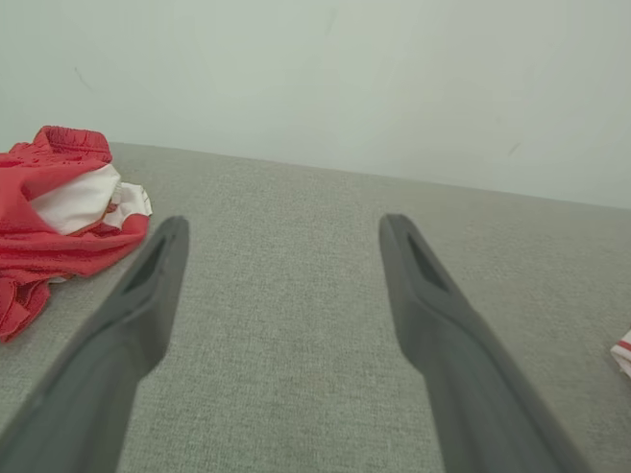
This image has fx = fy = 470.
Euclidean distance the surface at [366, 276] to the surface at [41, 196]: 0.204 meters
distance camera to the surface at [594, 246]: 0.397 meters
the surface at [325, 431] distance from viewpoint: 0.221 meters
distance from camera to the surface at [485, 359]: 0.076 meters
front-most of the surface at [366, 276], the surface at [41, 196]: The surface at [41, 196]
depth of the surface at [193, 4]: 0.543 meters
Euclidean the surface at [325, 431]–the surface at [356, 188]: 0.254 meters
